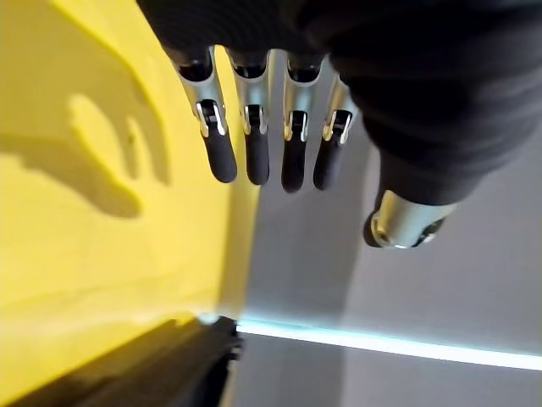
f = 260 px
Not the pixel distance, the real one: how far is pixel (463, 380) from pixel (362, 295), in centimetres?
Somewhere around 30.7 centimetres.
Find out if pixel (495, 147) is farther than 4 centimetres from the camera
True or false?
true
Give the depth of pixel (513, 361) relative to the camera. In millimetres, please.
The camera is 628 millimetres from pixel (513, 361).
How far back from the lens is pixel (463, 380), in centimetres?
Depth: 64.0 centimetres.
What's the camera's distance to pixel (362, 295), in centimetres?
Somewhere near 67.1 centimetres.
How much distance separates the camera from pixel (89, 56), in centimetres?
The camera is 11.0 centimetres from pixel (89, 56).
